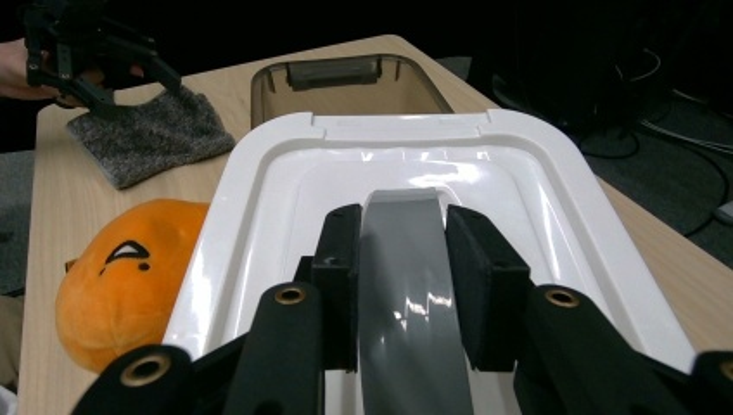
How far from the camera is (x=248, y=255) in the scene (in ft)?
0.494

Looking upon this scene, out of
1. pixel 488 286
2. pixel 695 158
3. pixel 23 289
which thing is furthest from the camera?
pixel 695 158

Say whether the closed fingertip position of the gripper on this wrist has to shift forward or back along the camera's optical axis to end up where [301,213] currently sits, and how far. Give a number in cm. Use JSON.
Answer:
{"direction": "forward", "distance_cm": 5.6}

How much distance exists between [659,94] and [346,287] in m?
2.184

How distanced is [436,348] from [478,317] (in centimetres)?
1.1

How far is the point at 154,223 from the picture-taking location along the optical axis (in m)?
0.257

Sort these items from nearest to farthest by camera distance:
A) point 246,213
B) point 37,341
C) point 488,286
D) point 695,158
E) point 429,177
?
point 488,286 → point 246,213 → point 429,177 → point 37,341 → point 695,158

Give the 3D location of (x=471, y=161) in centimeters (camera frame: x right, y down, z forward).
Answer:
(5.2, -2.3, 18.8)

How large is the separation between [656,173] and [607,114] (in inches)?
12.87

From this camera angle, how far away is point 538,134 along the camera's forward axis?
190mm

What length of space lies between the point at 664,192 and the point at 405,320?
5.844 ft

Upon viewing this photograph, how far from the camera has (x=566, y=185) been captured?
6.59 inches

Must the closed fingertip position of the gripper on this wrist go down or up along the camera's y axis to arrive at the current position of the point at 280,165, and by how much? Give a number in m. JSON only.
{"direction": "up", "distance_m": 0.027}

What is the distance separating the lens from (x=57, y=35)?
0.357 meters

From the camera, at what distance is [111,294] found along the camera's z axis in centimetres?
21.8

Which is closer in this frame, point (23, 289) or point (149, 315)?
point (149, 315)

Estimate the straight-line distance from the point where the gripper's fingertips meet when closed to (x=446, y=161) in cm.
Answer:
8.8

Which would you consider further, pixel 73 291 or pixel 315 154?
pixel 73 291

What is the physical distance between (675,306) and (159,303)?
0.423 metres

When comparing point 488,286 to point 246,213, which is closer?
point 488,286

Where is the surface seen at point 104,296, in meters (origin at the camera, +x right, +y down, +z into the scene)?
(-0.153, 0.052, 0.217)

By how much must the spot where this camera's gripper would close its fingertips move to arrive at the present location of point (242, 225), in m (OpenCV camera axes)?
(-0.059, 0.001, 0.041)

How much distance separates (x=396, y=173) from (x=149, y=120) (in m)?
0.385

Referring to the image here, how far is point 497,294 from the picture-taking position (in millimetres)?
71

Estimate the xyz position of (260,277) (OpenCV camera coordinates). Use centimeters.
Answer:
(-4.0, 2.6, 14.2)

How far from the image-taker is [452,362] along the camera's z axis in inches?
2.94

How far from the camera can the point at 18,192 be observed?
1324mm
